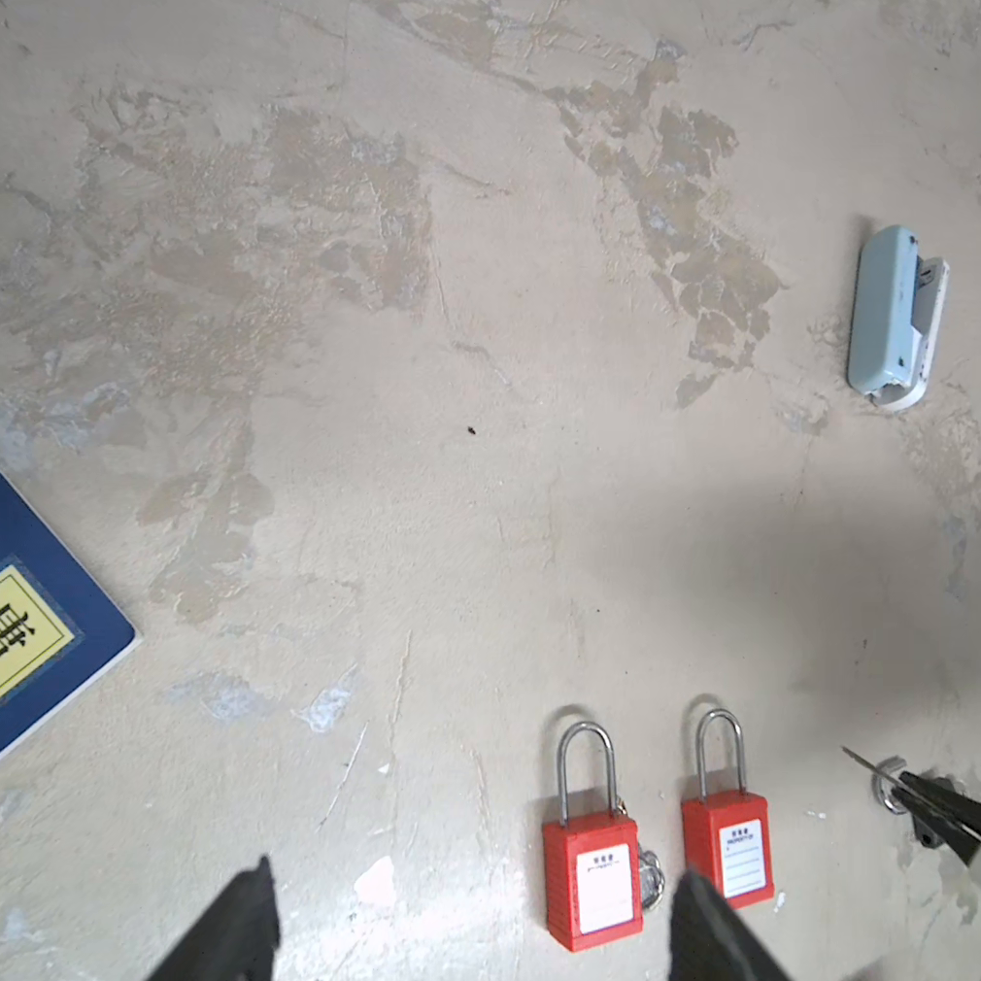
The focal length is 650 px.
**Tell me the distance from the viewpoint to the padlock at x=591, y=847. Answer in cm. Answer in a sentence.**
It's roughly 28.2 cm from the lens.

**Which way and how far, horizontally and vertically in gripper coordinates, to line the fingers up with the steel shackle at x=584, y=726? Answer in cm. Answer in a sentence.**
It's 5.5 cm to the right and 12.3 cm down.

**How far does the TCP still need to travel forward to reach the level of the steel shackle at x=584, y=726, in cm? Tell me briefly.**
Roughly 17.5 cm.

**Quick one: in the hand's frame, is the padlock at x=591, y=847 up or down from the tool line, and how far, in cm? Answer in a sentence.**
The up/down move of the end effector in its own frame that lines it up with the padlock at x=591, y=847 is 15.0 cm down.

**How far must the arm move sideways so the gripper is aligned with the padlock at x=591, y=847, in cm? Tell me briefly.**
5.4 cm to the right or so.

